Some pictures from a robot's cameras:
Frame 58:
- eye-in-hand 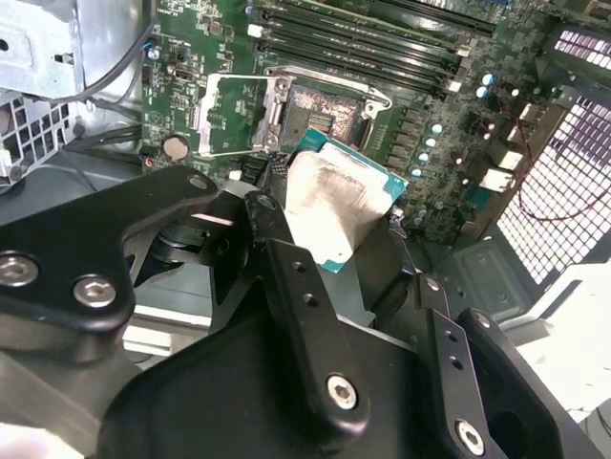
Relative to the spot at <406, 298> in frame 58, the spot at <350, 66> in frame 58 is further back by 16.7 cm.
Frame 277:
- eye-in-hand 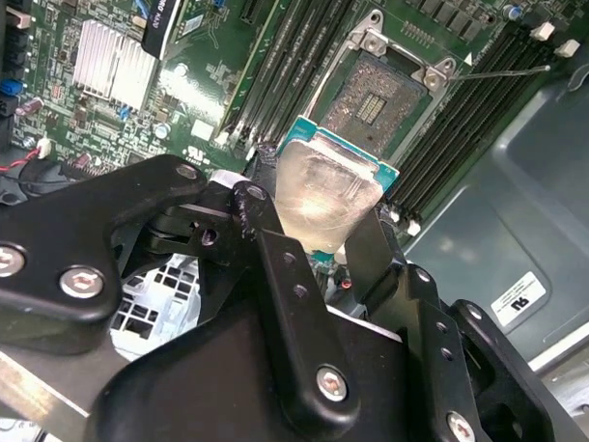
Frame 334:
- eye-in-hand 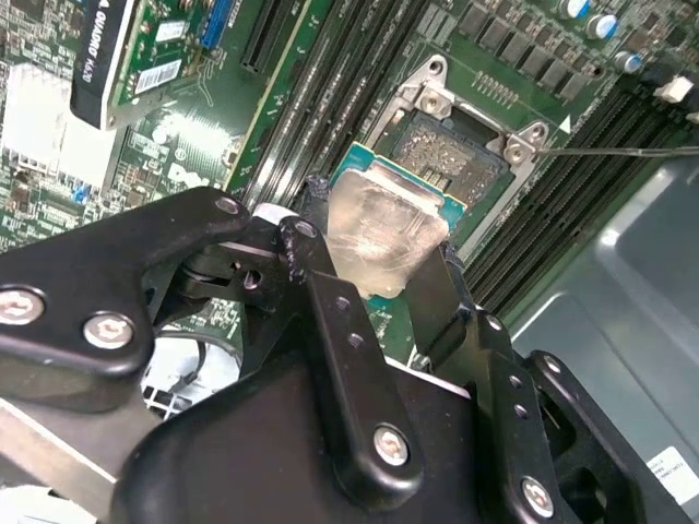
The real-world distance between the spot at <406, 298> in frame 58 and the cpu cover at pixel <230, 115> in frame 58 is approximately 24.1 cm.
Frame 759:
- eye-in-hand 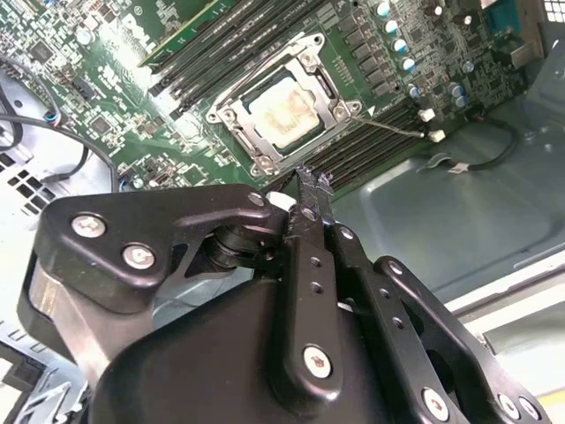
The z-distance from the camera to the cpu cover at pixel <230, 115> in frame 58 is 30.7 cm.
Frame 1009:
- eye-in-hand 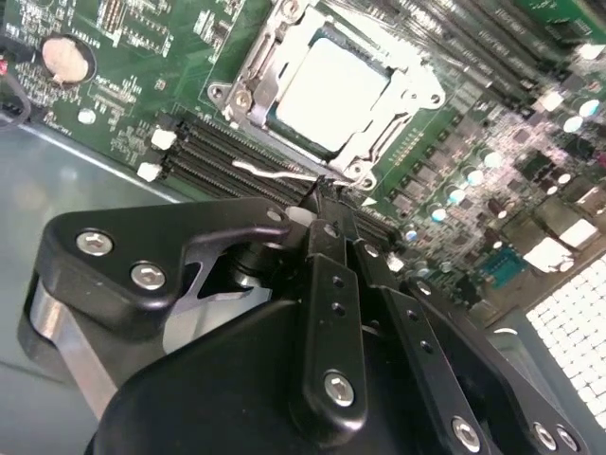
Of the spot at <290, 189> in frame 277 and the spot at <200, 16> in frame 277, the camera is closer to the spot at <290, 189> in frame 277.
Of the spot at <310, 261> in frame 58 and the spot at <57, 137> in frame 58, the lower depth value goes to the spot at <310, 261> in frame 58.
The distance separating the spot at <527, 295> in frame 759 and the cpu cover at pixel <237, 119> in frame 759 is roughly 20.8 cm.
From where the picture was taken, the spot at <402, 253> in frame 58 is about 13.1 cm away.
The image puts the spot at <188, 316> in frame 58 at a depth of 23.0 cm.
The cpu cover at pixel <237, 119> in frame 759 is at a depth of 26.1 cm.
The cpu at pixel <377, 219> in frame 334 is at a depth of 14.2 cm.
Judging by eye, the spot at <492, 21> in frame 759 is 23.3 cm from the camera.
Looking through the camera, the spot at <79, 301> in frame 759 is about 6.6 cm away.
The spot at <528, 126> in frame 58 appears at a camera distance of 29.1 cm.
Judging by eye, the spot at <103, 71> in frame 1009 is 18.0 cm from the camera.
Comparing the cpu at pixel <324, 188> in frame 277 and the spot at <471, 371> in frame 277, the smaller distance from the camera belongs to the spot at <471, 371> in frame 277.
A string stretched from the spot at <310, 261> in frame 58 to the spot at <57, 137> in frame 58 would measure 30.6 cm.
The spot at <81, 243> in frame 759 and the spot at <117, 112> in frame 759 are 22.9 cm apart.
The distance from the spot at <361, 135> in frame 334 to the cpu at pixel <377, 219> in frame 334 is 6.8 cm.
